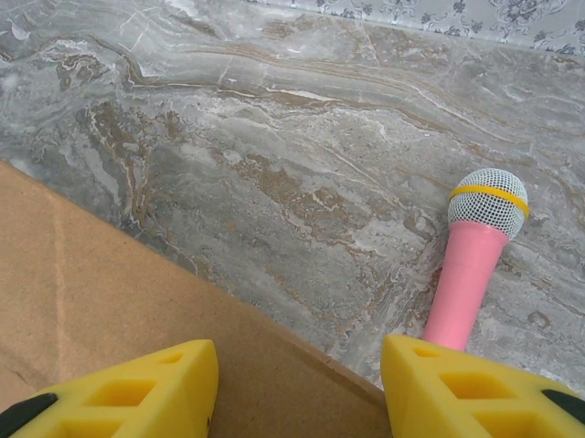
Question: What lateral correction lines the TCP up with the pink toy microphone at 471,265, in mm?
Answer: Right: 116 mm

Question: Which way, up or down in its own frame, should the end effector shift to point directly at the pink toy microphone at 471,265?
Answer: Down

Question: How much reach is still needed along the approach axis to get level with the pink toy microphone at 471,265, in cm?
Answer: 12.9 cm

